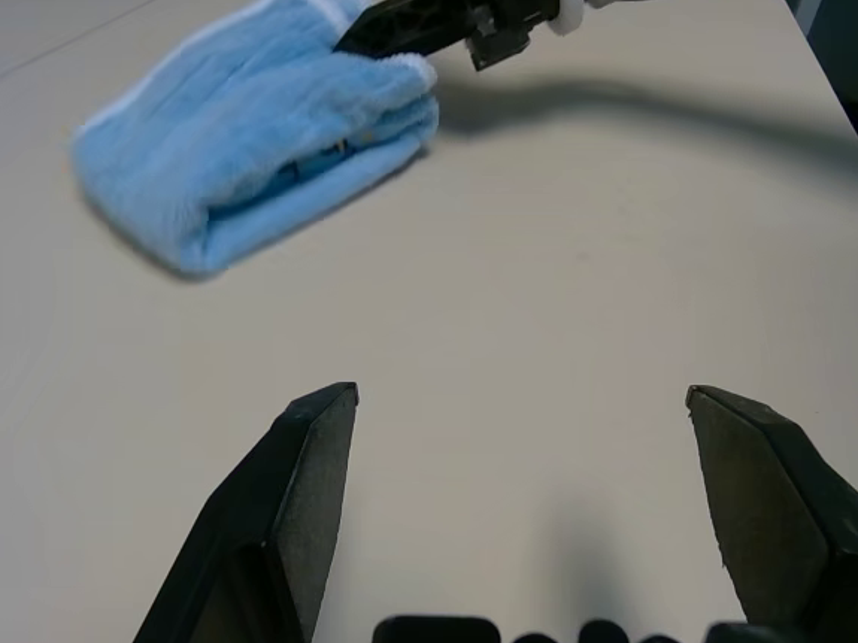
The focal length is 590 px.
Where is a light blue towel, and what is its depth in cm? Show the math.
Location: (255, 127)
Edge pixels: (107, 217), (366, 58)
Apparent size = √((366 − 107)² + (217 − 58)²) = 304 px
Real size ≈ 14.9 cm
Depth = focal length × real size ÷ apparent size = 590 × 14.9 ÷ 304 = 28.9 cm
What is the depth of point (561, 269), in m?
0.264
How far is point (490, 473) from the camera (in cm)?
19.0
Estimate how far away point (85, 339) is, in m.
0.237
